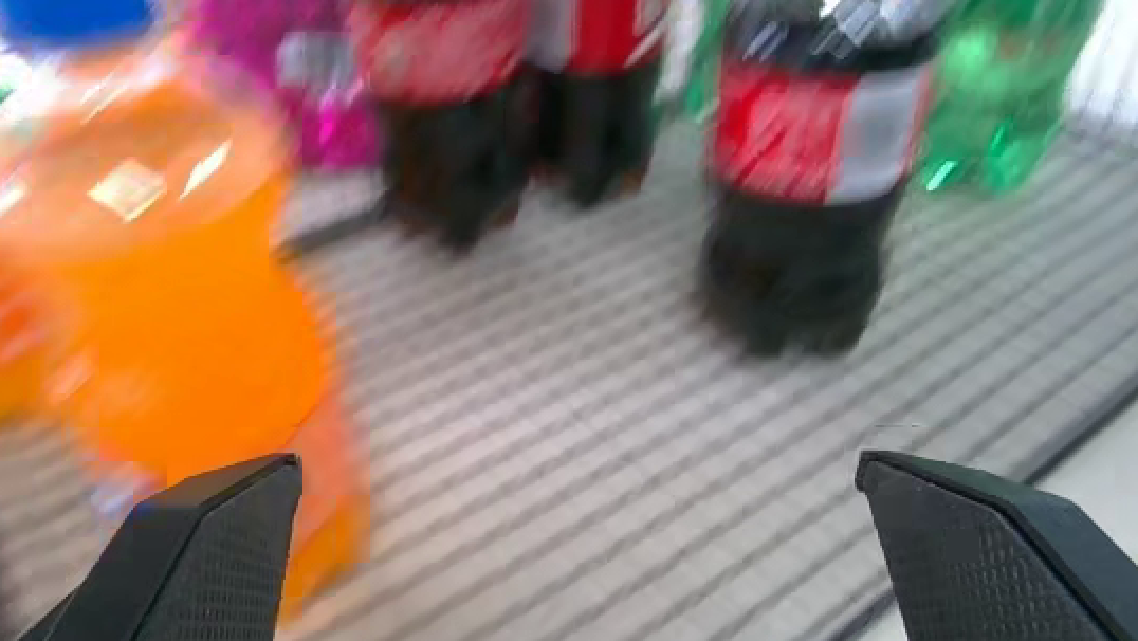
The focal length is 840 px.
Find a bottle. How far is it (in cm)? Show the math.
Pixel: (813, 134)
Opposite edges: (720, 103), (916, 135)
Apparent size = sqrt((916 - 720)**2 + (135 - 103)**2) = 199 px
Actual size ~ 5.6 cm
Depth = focal length * actual size / apparent size = 840 * 5.6 / 199 = 23.6 cm
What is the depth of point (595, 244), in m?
0.343
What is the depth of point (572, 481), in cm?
25.0
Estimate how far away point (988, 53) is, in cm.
32.1
